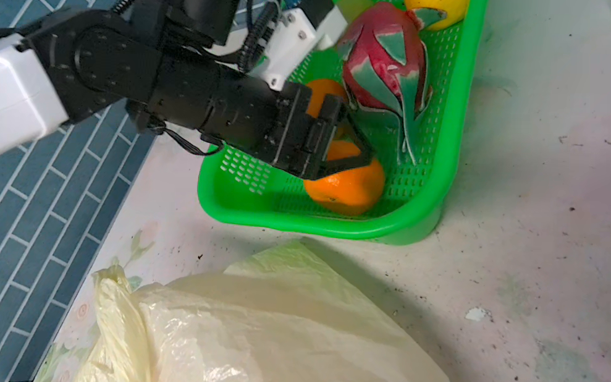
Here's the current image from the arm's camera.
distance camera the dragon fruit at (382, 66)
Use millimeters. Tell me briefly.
Looking through the camera, the dragon fruit at (382, 66) is about 447 millimeters away.
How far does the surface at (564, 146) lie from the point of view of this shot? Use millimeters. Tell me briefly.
The camera is separated from the surface at (564, 146) by 417 millimeters.
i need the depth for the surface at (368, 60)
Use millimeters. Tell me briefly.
In this image, the depth of the surface at (368, 60) is roughly 454 millimeters.
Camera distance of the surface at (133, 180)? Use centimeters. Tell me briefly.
The camera is separated from the surface at (133, 180) by 80 centimeters.
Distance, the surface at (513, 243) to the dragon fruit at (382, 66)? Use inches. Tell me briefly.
Going straight from the surface at (513, 243) to the dragon fruit at (382, 66) covers 7 inches.
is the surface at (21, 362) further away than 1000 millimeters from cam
no
